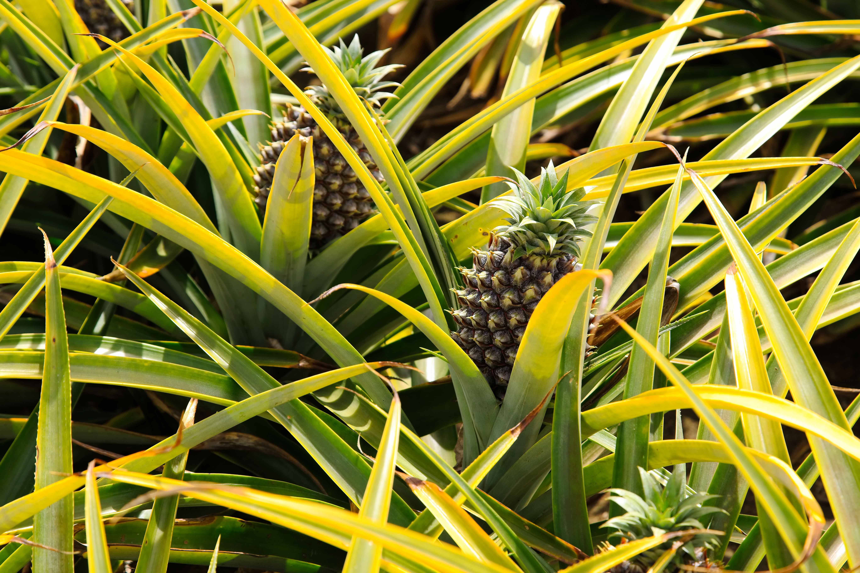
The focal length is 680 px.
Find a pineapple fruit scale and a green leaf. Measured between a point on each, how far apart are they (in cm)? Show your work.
Pineapple fruit scale: at (519, 270), depth ≈ 73.5 cm
Green leaf: at (641, 359), depth ≈ 71.7 cm
Difference across the image ≈ 15.7 cm
Depth difference = 73.5 - 71.7 = 1.8 cm
Total distance = √(difference across the image² + depth difference²) = √(15.7² + 1.8²) = 15.8 cm
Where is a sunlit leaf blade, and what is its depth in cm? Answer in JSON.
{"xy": [574, 363], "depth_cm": 70.3}
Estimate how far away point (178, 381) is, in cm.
79.0
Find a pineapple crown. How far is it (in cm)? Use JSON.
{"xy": [662, 514], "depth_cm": 60.9}
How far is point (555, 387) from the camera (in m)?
0.72
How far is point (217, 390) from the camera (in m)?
0.81
